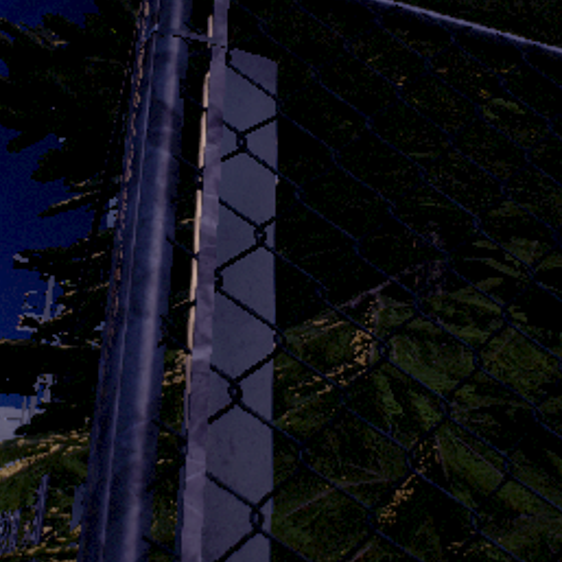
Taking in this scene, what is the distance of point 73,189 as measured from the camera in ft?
9.97

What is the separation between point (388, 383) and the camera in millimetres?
2627

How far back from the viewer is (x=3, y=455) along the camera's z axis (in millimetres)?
3075

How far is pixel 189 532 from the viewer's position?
0.78 meters

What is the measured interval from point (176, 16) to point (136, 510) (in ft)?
2.20

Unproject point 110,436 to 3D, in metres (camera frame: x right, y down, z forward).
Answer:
(-0.19, 0.17, 0.78)

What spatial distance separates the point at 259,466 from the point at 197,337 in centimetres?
86

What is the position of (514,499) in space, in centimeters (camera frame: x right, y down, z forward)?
(85, 80, 278)

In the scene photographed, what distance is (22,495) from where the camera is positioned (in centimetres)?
272

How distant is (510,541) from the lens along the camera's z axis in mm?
2430

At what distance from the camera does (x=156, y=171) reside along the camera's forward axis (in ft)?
2.94

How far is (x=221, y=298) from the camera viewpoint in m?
1.72

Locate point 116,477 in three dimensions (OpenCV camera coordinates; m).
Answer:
(-0.18, 0.21, 0.77)

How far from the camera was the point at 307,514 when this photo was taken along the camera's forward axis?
9.31 ft
